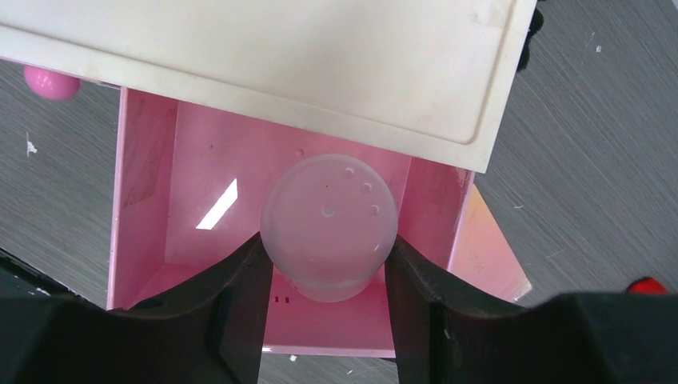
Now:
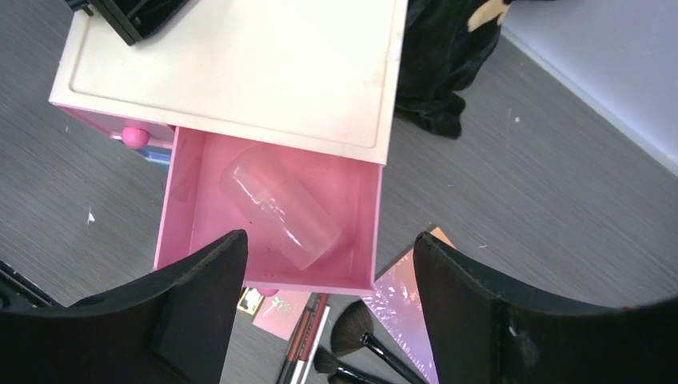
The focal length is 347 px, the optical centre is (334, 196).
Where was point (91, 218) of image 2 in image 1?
[32, 149]
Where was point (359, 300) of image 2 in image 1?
hidden
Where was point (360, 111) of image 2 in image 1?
[459, 74]
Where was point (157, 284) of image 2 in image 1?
on the gripper
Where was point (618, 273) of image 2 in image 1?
[652, 242]
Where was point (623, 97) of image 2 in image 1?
out of view
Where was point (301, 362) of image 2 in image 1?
hidden
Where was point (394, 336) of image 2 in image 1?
hidden
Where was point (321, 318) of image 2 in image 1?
hidden
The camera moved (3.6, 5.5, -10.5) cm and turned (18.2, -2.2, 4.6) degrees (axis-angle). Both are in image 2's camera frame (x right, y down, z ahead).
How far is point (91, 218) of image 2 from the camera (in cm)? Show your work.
Match in image 1: (32, 149)
Lens distortion: small
With the camera's turn undone = (32, 149) rotated by (-18.2, 2.2, -4.6) degrees = (51, 284)
Disparity in y = 284 - 218 = 66 px
Pixels from centre = 284 - 196 = 88 px
Depth = (focal length * move down - pixels from centre * move ahead) / disparity = (347 * 5.5 - 88 * (-10.5)) / 66 = (1908.5 - (-924)) / 66 = 2832.5 / 66 = 42.9 cm
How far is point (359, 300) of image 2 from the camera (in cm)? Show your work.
Match in image 1: hidden, so can't triangulate
Estimated depth ≈ 47.1 cm
